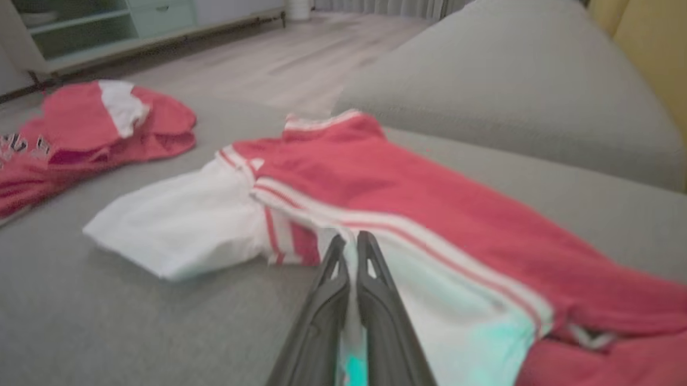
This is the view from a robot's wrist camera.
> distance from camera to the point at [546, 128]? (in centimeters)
About 40.9 centimeters.
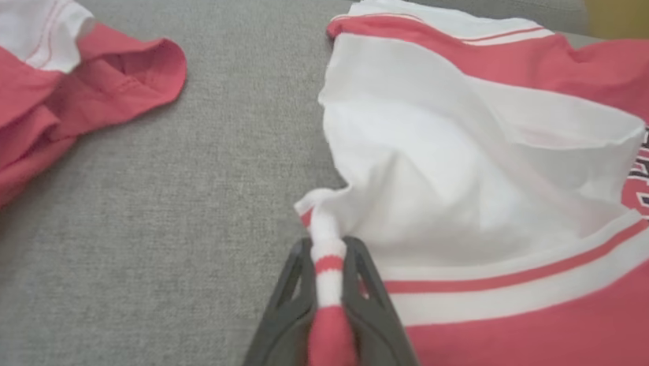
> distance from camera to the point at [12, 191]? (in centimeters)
About 12.4 centimeters.
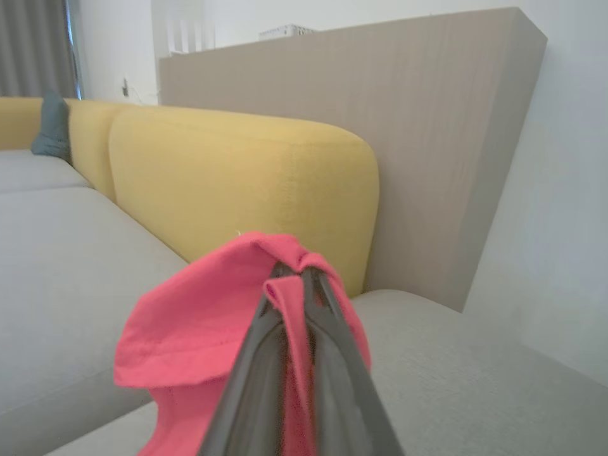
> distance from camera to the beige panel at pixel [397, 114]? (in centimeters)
About 68.3 centimeters.
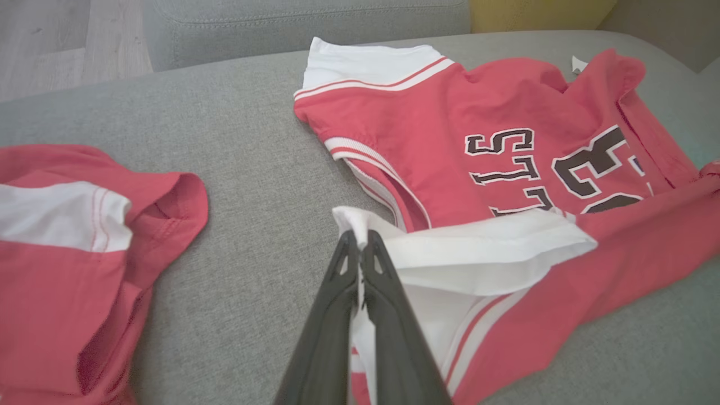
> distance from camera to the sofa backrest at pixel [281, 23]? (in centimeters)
About 37.9 centimeters.
